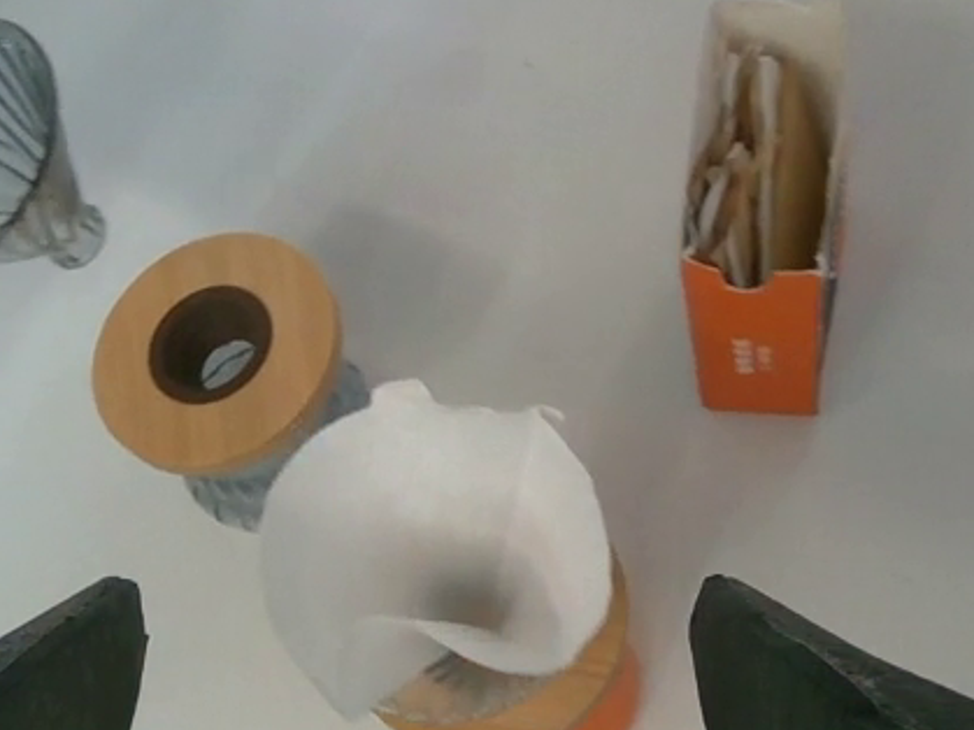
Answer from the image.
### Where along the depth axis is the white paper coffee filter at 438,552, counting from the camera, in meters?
0.294 m

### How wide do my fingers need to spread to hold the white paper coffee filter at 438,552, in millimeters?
97 mm

